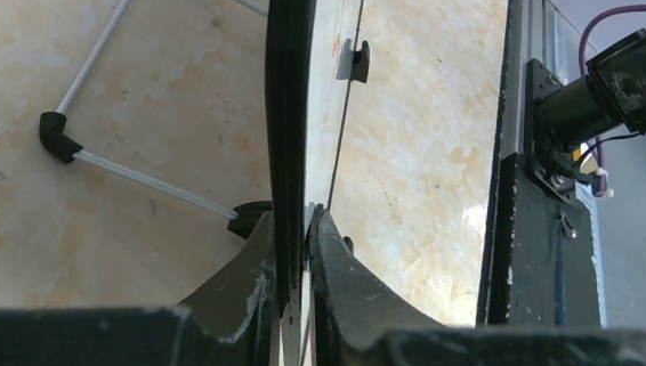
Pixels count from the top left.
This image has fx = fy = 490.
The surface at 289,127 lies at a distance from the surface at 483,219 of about 36 cm.
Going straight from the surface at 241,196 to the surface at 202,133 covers 4 cm.
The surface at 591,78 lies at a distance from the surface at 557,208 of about 13 cm.
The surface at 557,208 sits 49 cm from the camera.
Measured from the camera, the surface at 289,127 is 8 cm away.
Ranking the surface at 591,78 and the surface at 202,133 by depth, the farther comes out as the surface at 591,78.
